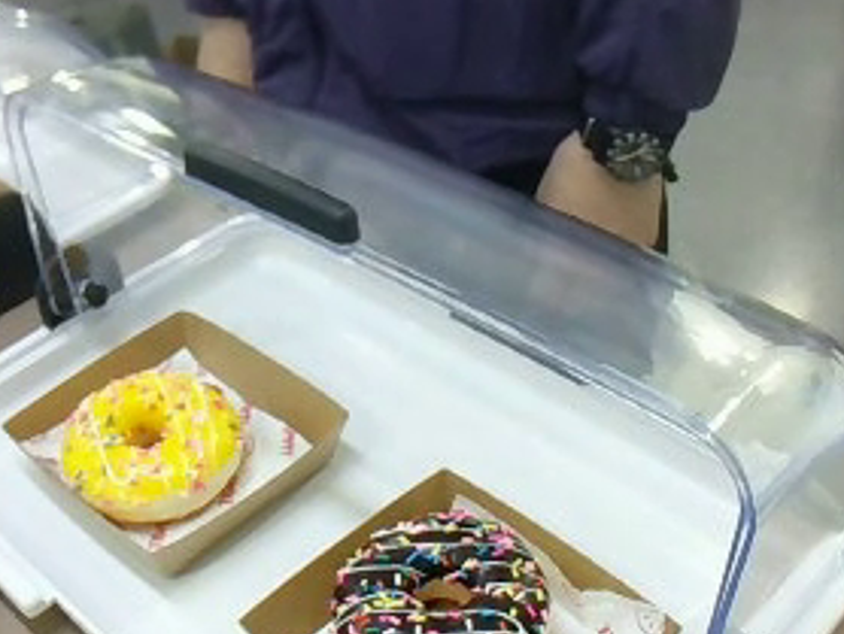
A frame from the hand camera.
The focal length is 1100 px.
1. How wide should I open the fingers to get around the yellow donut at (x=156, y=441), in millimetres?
92 millimetres.
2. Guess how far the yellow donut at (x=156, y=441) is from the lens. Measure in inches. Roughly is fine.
22 inches.
